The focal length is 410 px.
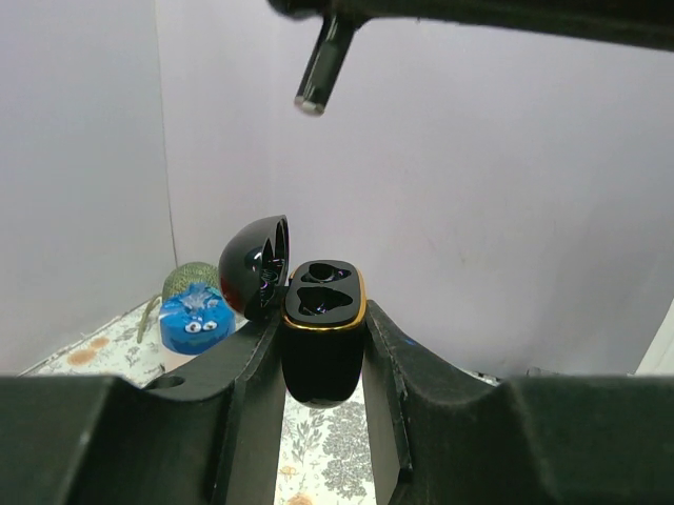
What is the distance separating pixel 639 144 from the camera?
533 mm

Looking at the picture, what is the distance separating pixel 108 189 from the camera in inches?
28.51

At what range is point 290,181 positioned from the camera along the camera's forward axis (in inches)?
29.20

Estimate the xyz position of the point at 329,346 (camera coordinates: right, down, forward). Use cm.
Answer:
(0.0, 2.5, 11.2)

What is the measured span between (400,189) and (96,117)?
20.17 inches

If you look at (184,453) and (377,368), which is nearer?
(184,453)

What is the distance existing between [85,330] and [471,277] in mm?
684

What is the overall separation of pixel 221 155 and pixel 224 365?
2.440 ft

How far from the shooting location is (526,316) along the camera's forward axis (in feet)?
2.22

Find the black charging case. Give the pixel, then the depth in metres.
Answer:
[324, 316], 0.115 metres

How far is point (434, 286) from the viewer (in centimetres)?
71.5

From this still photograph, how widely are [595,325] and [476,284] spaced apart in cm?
18.9

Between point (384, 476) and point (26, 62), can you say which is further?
point (26, 62)

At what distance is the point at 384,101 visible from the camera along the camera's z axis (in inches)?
24.73

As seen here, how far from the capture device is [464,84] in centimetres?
58.0

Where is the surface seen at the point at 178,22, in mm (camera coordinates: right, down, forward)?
(-260, -404, 706)

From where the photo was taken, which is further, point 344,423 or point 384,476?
point 344,423

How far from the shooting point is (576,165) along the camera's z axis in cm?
56.7
